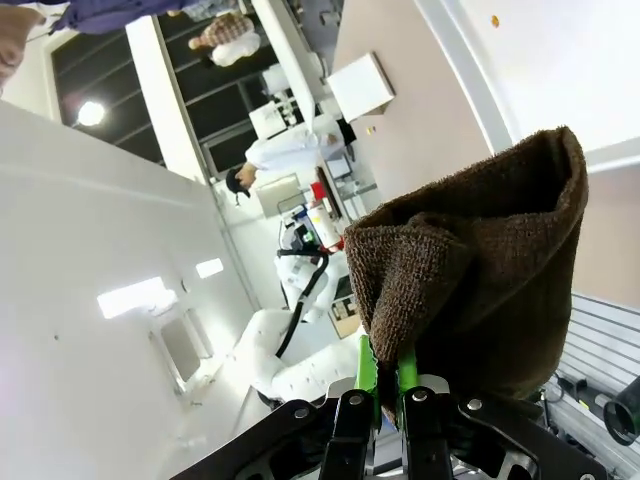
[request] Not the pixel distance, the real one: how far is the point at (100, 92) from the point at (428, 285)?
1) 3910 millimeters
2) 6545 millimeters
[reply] 2
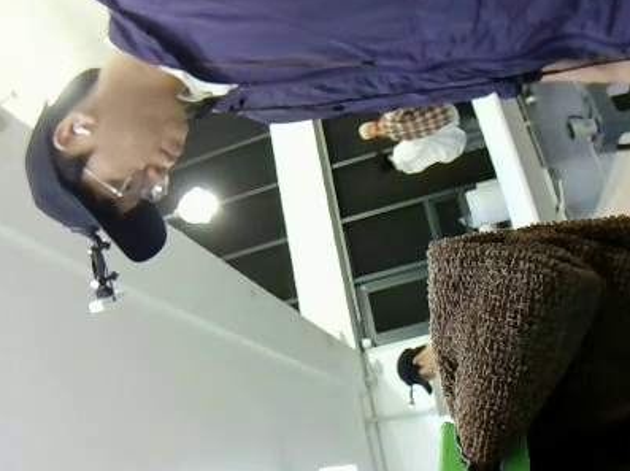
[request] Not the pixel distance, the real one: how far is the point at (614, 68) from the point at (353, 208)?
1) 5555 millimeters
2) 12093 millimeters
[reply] 1
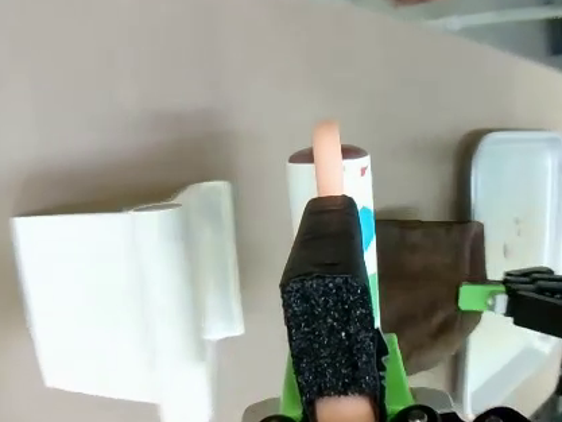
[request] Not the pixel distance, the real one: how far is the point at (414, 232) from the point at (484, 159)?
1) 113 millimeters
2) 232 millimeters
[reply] 2
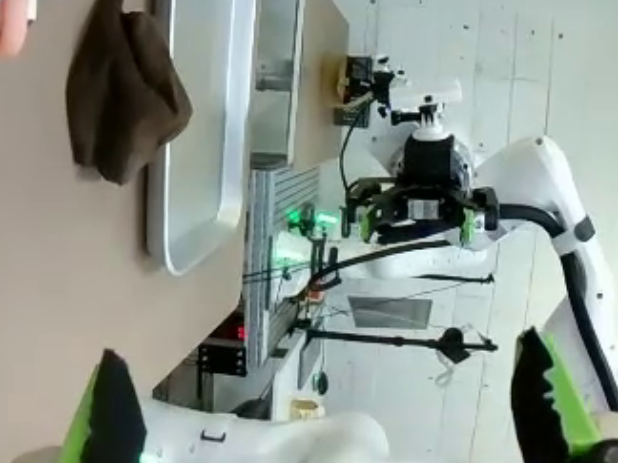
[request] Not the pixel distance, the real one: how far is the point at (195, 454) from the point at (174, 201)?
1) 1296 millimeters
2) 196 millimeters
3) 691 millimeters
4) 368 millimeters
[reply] 4
